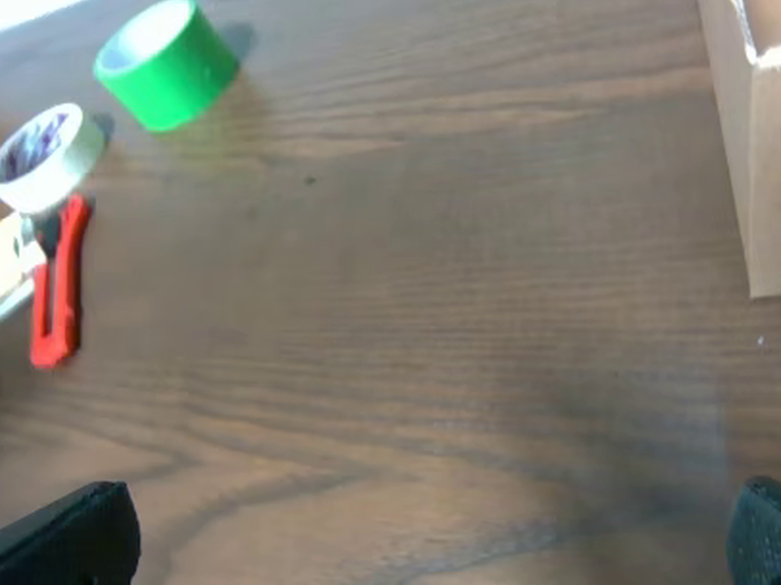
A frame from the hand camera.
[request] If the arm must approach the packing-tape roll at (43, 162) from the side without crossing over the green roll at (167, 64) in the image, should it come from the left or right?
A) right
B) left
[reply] B
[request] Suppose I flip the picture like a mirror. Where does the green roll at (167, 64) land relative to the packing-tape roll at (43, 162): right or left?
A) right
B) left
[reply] B
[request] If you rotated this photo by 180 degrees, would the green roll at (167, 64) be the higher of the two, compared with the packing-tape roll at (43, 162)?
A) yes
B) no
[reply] B
